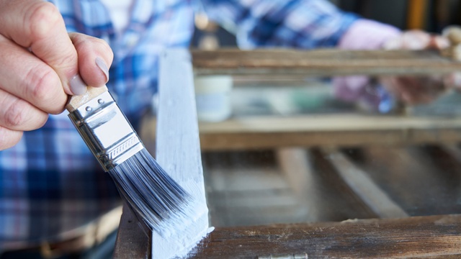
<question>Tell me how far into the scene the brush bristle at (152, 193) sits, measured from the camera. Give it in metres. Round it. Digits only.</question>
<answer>0.43</answer>
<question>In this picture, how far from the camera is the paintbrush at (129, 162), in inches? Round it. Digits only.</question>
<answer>17</answer>
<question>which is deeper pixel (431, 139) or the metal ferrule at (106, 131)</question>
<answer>pixel (431, 139)</answer>
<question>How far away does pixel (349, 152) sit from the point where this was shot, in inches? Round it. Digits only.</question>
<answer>24</answer>
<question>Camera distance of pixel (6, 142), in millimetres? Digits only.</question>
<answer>429</answer>
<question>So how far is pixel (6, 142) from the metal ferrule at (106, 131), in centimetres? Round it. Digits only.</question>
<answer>7</answer>
